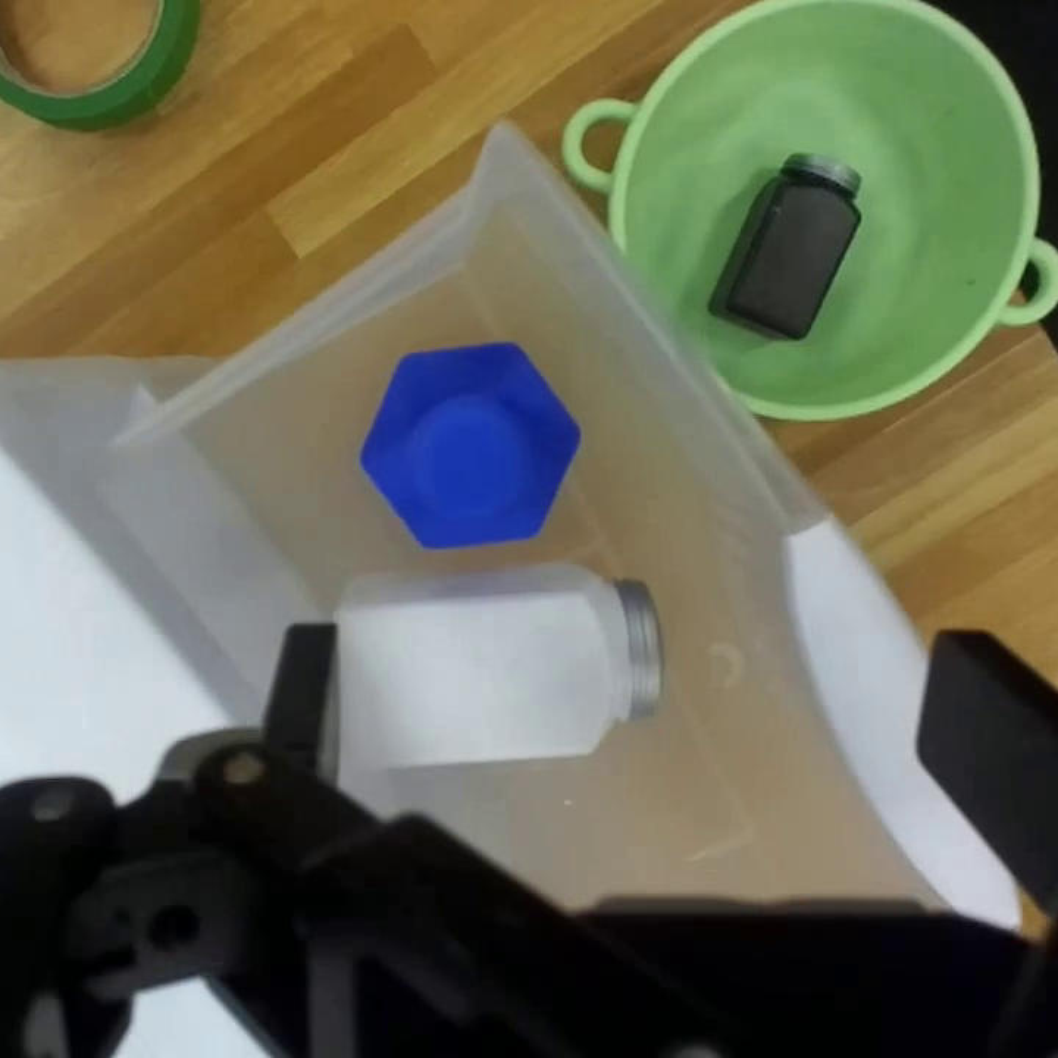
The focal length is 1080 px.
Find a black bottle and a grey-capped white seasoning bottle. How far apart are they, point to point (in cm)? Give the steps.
Black bottle: at (794, 253), depth ≈ 42.2 cm
Grey-capped white seasoning bottle: at (473, 670), depth ≈ 21.9 cm
Offset across the image ≈ 19.1 cm
Depth offset = 42.2 − 21.9 = 20.3 cm
Total distance = √(offset across the image² + depth offset²) = √(19.1² + 20.3²) = 27.9 cm
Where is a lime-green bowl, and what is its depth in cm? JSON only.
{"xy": [935, 237], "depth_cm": 44.7}
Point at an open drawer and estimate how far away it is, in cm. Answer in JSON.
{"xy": [700, 792], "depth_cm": 26.4}
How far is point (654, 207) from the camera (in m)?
0.455
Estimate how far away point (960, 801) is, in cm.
15.0
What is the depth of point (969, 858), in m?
0.191
